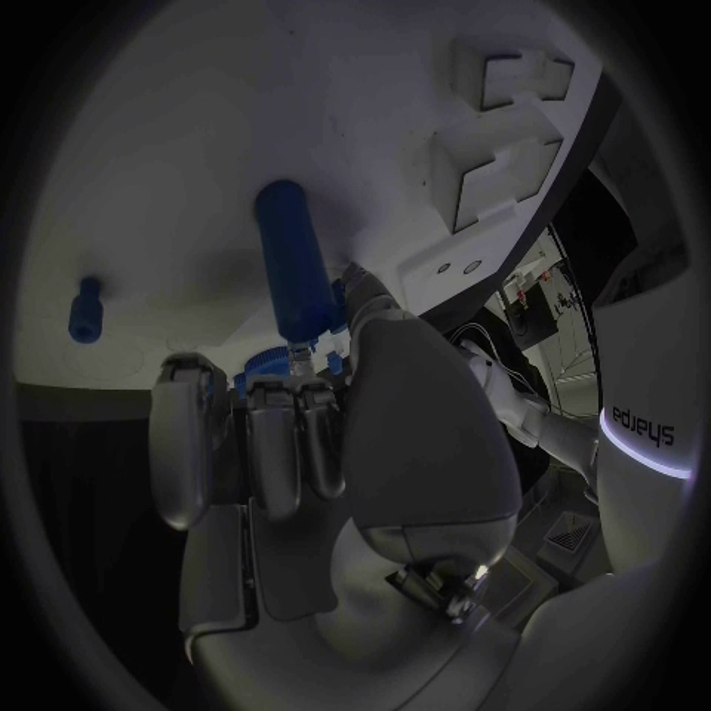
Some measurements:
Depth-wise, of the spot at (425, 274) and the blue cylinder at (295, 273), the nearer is the blue cylinder at (295, 273).
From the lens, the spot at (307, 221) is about 0.05 m away.
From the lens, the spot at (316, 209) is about 0.07 m away.
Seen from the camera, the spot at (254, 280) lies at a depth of 0.08 m.
